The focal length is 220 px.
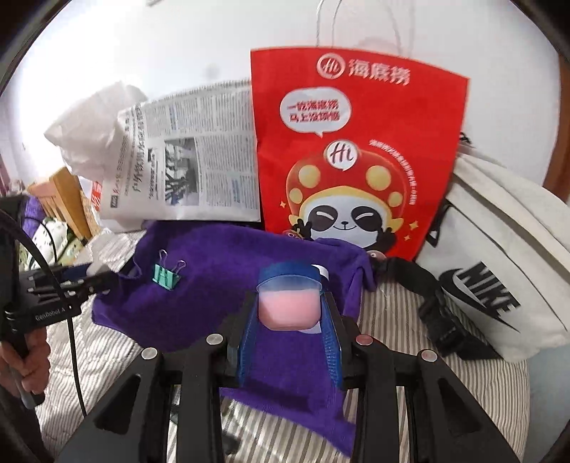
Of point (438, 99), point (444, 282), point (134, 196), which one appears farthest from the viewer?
point (134, 196)

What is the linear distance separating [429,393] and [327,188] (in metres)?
0.23

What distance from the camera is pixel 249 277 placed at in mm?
290

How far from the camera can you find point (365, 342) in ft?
0.24

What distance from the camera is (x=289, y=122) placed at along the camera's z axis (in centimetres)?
21.3

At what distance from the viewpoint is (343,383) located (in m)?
0.06

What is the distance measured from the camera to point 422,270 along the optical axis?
260 millimetres

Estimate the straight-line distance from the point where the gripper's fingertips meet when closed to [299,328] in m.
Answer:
0.03

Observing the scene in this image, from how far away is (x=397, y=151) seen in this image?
19.5 centimetres

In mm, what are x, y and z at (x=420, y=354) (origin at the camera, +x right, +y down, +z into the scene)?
(49, 42, 64)

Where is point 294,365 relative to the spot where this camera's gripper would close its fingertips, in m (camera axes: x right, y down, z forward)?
(0.003, 0.091, 0.075)

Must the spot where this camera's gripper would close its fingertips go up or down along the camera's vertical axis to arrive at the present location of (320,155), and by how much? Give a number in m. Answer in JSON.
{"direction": "up", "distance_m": 0.133}

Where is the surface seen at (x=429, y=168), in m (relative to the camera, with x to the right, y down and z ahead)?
(0.152, -0.081, 0.192)

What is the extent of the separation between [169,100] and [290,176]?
208mm

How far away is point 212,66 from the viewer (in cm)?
24.7

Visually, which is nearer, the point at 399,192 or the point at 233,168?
the point at 399,192

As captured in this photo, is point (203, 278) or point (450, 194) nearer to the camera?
point (450, 194)

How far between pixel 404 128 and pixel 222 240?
287mm

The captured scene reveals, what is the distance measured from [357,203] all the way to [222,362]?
224mm

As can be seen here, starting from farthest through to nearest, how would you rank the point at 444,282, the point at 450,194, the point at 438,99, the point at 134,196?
the point at 134,196 > the point at 444,282 > the point at 450,194 > the point at 438,99

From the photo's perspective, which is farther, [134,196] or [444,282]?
[134,196]

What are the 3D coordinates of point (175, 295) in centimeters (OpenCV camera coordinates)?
(-15.7, 7.2, 26.7)

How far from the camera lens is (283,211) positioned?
289 millimetres

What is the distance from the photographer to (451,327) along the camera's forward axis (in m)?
0.18

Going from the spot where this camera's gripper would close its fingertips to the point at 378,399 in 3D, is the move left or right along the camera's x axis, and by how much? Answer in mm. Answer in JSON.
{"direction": "right", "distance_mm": 25}

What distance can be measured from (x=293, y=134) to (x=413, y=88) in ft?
0.46

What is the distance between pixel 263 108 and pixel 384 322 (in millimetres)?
288
